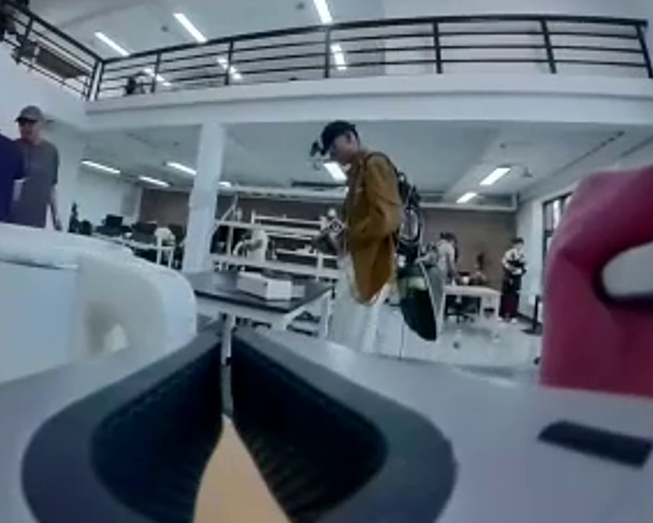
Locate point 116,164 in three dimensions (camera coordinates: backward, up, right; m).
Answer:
(-6.764, 2.058, -4.771)

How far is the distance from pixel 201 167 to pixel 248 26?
4.62 m

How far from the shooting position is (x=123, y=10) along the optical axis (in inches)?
190.47

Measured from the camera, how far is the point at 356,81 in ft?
11.86

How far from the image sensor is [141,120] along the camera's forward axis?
4.41m

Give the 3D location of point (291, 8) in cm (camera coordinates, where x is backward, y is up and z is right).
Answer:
(-587.0, 511.9, -45.9)

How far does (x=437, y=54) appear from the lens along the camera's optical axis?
12.572ft

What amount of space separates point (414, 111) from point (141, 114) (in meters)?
3.88

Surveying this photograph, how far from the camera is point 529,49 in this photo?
3758 mm

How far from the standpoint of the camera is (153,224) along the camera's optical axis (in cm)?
828.4

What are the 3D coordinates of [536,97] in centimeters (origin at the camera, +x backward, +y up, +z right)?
(-334.5, 155.9, 232.6)

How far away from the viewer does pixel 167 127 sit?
448.2 centimetres

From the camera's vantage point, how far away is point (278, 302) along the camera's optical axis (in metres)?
1.67

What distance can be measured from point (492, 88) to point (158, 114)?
172.82 inches

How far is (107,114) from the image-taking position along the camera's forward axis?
449.9cm
